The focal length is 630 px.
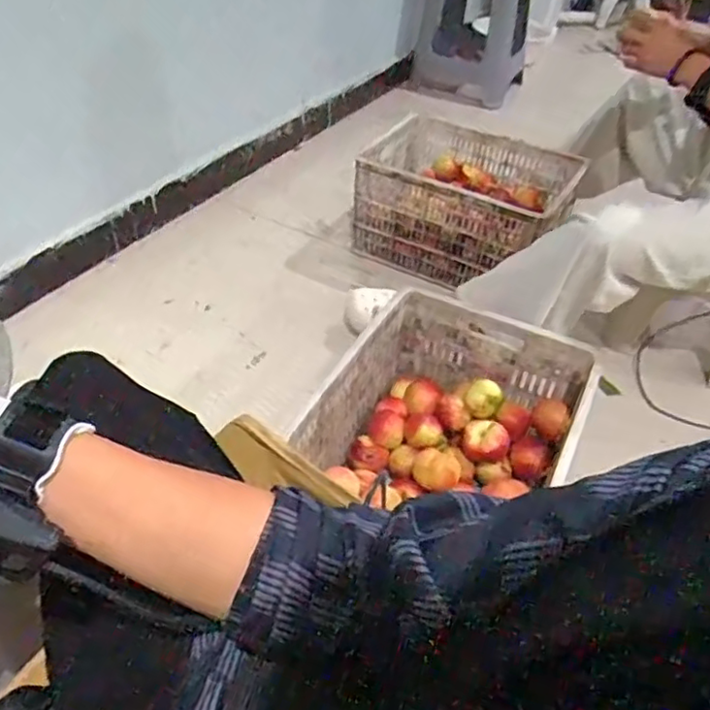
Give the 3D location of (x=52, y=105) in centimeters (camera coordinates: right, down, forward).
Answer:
(-62.9, -52.0, 131.0)

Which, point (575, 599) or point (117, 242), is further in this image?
point (117, 242)

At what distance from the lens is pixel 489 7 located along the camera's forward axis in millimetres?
2079

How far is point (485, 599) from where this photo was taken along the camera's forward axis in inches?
12.16

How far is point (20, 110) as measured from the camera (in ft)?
4.221

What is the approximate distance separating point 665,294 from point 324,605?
1061 mm

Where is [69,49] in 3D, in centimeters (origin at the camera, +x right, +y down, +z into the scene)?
(-58.3, -62.3, 128.4)

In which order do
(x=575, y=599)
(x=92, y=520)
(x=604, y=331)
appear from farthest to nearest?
1. (x=604, y=331)
2. (x=92, y=520)
3. (x=575, y=599)

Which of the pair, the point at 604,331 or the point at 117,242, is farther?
the point at 117,242

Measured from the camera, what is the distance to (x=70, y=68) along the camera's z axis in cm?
129.8

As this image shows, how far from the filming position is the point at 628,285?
1.038 m

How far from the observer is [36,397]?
604 millimetres

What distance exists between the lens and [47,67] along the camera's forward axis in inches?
49.59

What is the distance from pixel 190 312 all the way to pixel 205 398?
0.243 metres

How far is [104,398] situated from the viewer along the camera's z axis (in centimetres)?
61.9

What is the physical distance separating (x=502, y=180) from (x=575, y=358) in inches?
28.99

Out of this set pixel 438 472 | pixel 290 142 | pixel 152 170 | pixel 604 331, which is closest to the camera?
pixel 438 472

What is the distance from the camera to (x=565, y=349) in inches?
37.92

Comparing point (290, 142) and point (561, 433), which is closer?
point (561, 433)

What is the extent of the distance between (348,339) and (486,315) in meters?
0.359

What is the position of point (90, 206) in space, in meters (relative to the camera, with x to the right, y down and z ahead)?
(-0.589, -0.332, 1.403)

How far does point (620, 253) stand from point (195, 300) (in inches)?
34.30

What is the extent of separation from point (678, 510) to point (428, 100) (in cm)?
207.7
